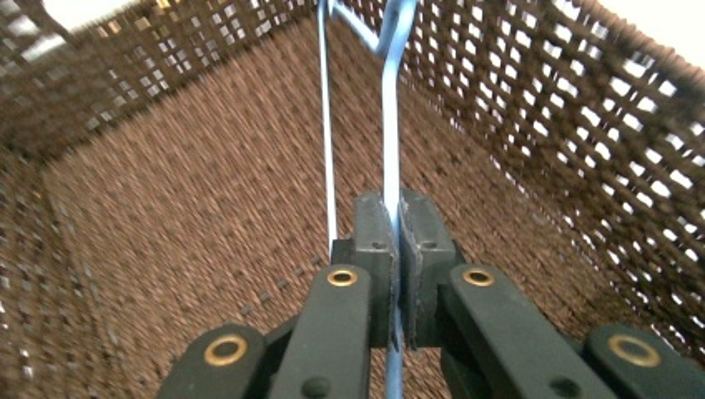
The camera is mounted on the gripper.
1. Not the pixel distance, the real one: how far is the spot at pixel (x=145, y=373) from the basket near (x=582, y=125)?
26.1 centimeters.
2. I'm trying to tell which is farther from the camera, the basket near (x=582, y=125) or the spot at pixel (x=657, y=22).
The spot at pixel (x=657, y=22).
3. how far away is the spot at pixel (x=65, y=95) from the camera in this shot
23.9 centimeters.
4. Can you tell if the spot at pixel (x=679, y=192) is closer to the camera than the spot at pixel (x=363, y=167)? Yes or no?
Yes.
